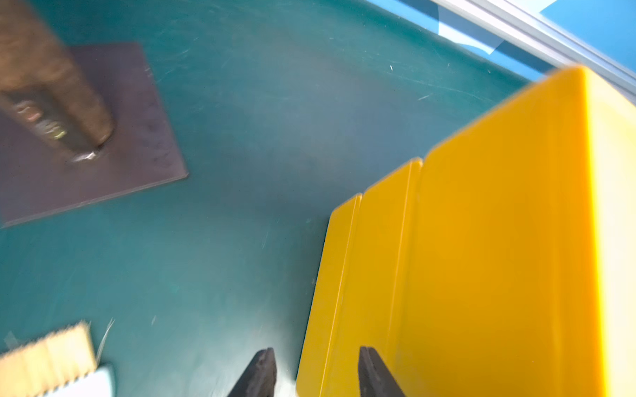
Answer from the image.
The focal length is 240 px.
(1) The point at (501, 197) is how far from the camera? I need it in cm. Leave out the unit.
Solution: 8.9
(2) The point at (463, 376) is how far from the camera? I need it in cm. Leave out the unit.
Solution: 8.1
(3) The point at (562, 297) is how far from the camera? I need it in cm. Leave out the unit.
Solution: 6.4
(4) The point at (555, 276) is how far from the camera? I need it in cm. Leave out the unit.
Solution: 6.7
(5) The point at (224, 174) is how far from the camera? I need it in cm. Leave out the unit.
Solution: 25.6
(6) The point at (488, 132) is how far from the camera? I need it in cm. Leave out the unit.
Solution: 10.2
